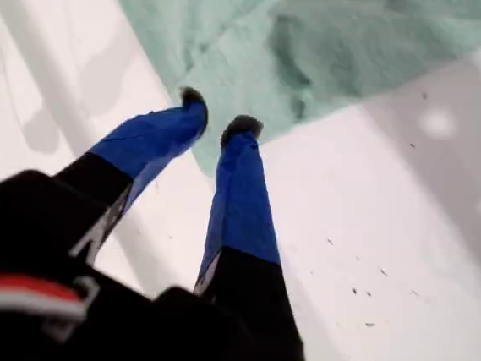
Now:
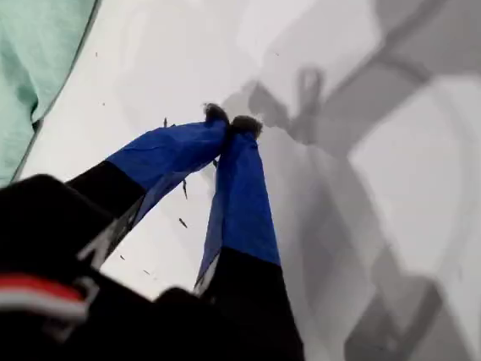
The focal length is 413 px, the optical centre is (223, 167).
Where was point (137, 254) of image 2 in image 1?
[405, 273]
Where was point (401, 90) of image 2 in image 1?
out of view
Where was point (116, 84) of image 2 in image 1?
[442, 123]
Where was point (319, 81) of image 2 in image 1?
out of view
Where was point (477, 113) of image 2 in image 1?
out of view
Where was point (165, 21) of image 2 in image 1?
out of view
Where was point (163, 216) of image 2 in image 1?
[460, 256]
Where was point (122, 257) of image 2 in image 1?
[381, 268]
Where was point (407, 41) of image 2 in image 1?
out of view
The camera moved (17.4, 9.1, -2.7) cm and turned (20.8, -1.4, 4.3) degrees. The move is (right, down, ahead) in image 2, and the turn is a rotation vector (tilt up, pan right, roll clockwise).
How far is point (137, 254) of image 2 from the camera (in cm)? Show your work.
Same point in image 1: (405, 273)
Lens distortion: small
With the camera's turn undone = (405, 273) rotated by (-20.8, 1.4, -4.3) degrees = (466, 442)
Shift in x = 466 - 137 = 329 px
Pixels from centre = 466 - 223 = 243 px
Depth = (focal length * move right - pixels from centre * move ahead) / shift = (413 * 17.4 - 243 * (-2.7)) / 329 = (7186.2 - (-656.1)) / 329 = 7842.3 / 329 = 23.8 cm
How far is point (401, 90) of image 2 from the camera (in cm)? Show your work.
Same point in image 1: out of view, so can't triangulate
Estimated depth ~ 14.5 cm
